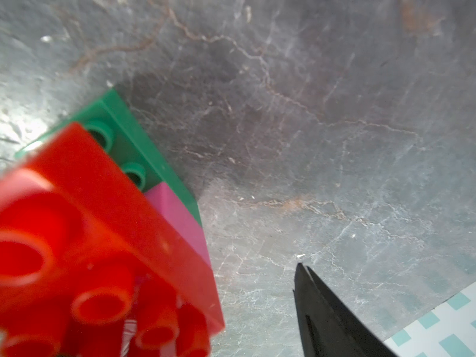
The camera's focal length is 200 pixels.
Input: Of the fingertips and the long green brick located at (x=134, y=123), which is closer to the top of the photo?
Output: The long green brick located at (x=134, y=123) is nearer the top of the photo than the fingertips.
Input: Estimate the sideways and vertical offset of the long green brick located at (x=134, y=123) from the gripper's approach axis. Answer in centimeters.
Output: It's 3.8 cm to the left and 6.9 cm up in the gripper's frame.
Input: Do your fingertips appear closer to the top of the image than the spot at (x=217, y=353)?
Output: Yes.
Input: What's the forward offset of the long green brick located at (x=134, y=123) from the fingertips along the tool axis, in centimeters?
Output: Around 1.6 cm to go.
